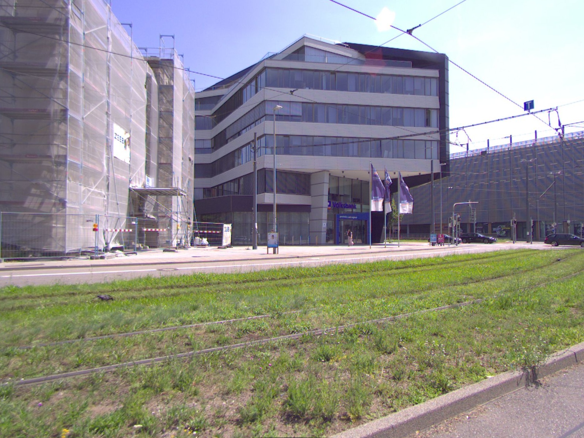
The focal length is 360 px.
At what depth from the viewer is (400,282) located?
9.44m

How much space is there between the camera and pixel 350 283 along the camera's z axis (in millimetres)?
9134

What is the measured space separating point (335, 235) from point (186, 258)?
27286mm

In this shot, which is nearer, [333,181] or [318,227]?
[318,227]

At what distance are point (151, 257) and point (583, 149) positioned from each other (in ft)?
310

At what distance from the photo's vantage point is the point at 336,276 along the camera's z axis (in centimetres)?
1088

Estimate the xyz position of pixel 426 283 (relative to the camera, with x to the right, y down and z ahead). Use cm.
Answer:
(359, 166, 955)

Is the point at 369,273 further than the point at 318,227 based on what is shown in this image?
No

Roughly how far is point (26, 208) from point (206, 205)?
2788 cm

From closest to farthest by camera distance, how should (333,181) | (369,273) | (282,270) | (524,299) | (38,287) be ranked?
(524,299)
(38,287)
(369,273)
(282,270)
(333,181)

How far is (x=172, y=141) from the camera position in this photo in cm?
2880

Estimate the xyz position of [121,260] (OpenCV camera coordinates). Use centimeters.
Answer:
(-725, 168, 1537)

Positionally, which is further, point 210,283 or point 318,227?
point 318,227

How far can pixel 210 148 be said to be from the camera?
187 ft

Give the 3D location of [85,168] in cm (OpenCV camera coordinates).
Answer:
(-1024, -242, 1795)

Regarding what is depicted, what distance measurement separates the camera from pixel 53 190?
17128 millimetres

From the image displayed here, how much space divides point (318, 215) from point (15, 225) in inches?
1159

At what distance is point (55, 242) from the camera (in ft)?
59.2

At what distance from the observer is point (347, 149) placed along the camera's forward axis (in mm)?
41846

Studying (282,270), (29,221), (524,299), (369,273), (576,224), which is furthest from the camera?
(576,224)

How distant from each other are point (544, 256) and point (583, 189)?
7815 cm

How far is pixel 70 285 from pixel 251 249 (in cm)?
1521

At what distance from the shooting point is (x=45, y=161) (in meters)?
17.7
